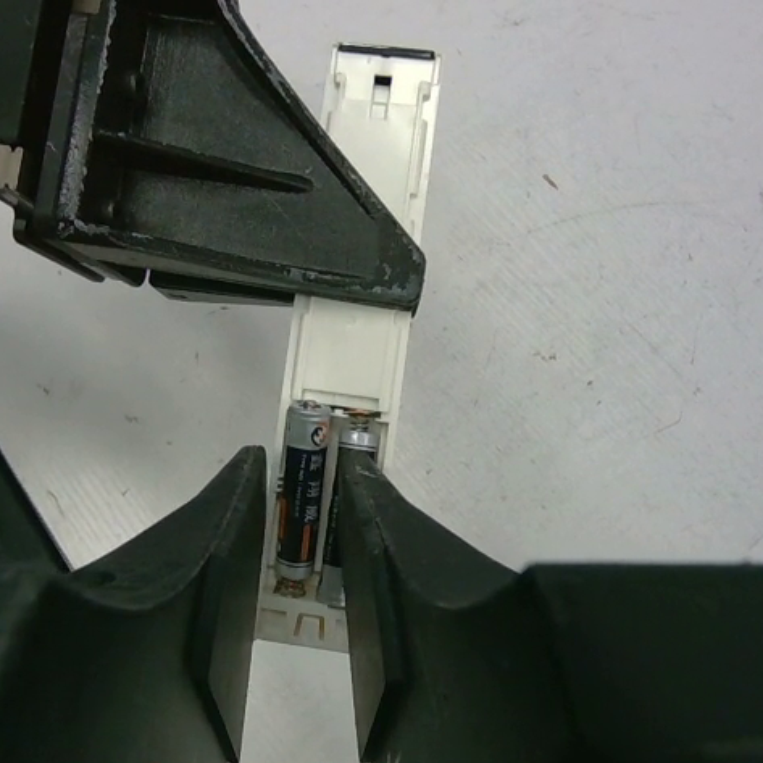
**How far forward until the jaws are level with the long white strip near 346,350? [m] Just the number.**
0.02

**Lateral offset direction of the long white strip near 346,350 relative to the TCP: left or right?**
right

